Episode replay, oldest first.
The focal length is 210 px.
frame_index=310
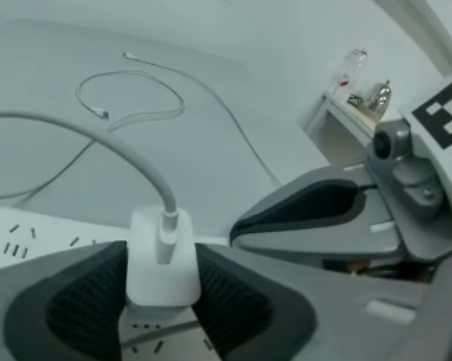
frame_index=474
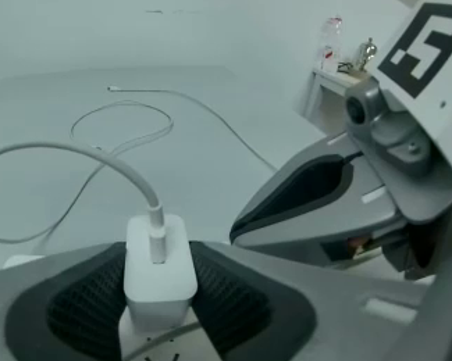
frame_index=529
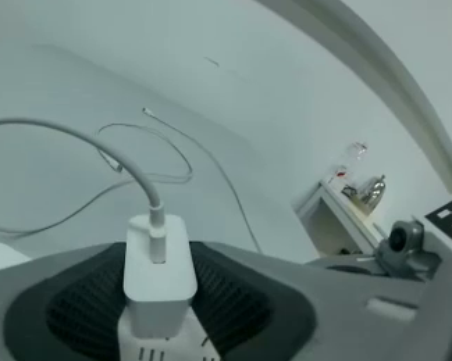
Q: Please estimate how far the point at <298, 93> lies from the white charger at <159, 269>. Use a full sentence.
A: The real-world distance between the point at <298, 93> and the white charger at <159, 269> is approximately 1103 millimeters.
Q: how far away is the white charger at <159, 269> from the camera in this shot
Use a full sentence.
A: The distance between the camera and the white charger at <159, 269> comes out to 91 millimeters.
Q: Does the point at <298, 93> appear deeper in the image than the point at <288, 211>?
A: Yes
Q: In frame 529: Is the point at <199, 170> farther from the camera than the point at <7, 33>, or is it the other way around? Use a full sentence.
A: As for the point at <199, 170> and the point at <7, 33>, the farther away is the point at <7, 33>.
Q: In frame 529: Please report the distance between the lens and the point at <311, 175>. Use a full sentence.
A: Looking through the camera, the point at <311, 175> is about 1249 millimeters away.
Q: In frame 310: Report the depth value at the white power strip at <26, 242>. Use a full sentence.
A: The range from the camera to the white power strip at <26, 242> is 91 millimeters.
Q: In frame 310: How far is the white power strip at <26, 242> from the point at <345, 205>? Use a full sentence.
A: distance from the white power strip at <26, 242> to the point at <345, 205> is roughly 216 millimeters
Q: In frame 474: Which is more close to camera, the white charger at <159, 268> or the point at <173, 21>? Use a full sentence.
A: Between the white charger at <159, 268> and the point at <173, 21>, the one more in the foreground is the white charger at <159, 268>.
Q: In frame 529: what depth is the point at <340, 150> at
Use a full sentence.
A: In camera coordinates, the point at <340, 150> has a depth of 1201 millimeters.
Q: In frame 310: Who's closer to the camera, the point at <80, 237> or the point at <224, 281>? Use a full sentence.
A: Between the point at <80, 237> and the point at <224, 281>, the one that comes first in depth is the point at <224, 281>.
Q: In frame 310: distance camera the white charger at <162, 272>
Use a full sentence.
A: The white charger at <162, 272> has a depth from the camera of 92 millimeters.
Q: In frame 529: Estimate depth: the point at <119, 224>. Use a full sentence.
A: The range from the camera to the point at <119, 224> is 203 millimeters.
